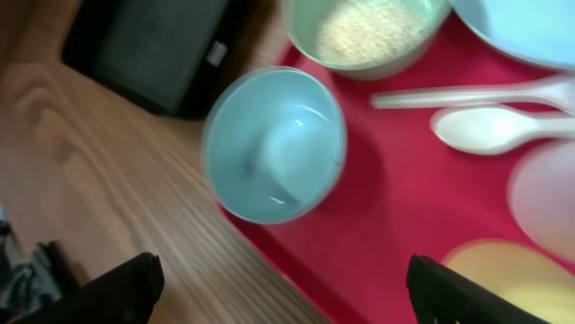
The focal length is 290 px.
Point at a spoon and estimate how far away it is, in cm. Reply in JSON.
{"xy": [486, 129], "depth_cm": 19.3}
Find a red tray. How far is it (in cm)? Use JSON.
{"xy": [416, 202], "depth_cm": 21.3}
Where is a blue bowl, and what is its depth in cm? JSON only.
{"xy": [274, 144], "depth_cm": 26.9}
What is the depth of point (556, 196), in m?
0.18
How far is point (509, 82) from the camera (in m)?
0.20
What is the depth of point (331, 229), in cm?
23.7
